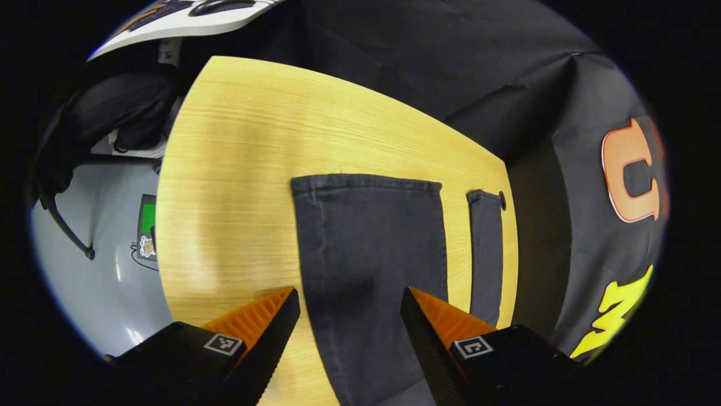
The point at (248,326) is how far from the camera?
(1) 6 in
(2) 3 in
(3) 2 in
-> (2)
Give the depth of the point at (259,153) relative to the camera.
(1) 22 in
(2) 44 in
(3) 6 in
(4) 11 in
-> (3)
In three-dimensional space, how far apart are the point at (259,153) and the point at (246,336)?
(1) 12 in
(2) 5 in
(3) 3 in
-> (2)
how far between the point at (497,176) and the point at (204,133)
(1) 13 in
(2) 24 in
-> (2)
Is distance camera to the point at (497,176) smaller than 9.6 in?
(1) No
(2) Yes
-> (1)
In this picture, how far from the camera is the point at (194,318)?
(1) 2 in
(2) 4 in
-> (2)
